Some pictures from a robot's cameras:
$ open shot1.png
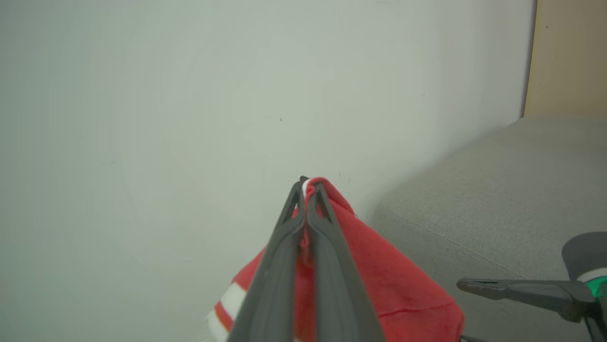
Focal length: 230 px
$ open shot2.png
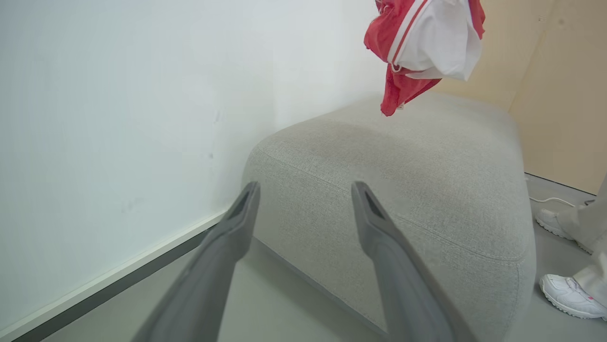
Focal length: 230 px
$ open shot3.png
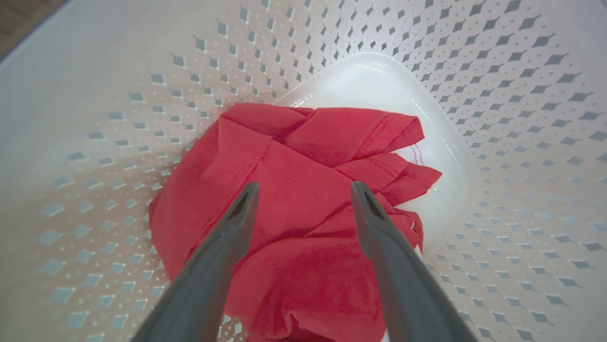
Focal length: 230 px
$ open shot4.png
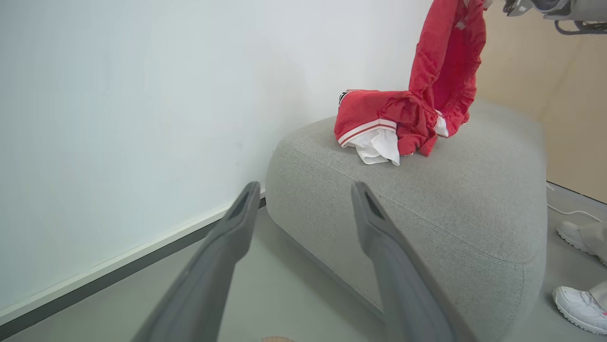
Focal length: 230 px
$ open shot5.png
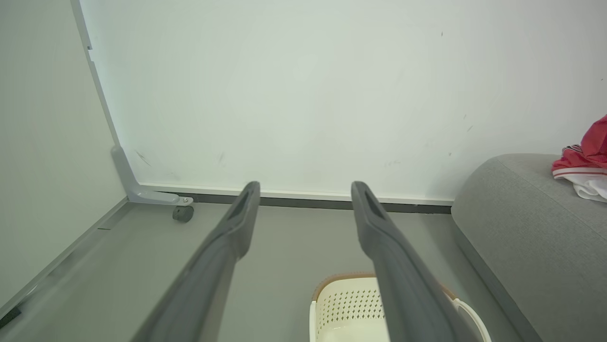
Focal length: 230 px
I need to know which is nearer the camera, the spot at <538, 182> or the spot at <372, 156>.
the spot at <538, 182>
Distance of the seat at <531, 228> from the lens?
466 mm
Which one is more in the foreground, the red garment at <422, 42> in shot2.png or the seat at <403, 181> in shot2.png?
the red garment
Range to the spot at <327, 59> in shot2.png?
796 mm
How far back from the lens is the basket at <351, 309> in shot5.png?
515 mm
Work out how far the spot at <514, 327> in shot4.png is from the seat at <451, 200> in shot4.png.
205 mm
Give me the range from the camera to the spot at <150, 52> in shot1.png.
411 mm
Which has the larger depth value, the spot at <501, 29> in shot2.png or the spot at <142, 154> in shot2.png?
the spot at <501, 29> in shot2.png
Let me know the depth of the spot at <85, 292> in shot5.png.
516 mm
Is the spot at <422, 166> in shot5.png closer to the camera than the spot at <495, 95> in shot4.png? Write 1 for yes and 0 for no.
1
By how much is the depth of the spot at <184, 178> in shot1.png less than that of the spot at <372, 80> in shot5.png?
134 mm
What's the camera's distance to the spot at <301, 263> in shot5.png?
651 mm
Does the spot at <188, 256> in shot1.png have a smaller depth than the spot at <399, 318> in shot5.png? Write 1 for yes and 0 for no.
0
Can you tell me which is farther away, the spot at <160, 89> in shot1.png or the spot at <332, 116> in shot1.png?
the spot at <332, 116> in shot1.png
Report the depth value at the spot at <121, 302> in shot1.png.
484 mm
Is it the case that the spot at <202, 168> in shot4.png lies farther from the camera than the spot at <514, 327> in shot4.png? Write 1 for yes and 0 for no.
1
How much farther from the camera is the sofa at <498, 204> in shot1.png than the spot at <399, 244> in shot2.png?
415 mm
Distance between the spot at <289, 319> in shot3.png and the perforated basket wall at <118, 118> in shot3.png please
141 mm
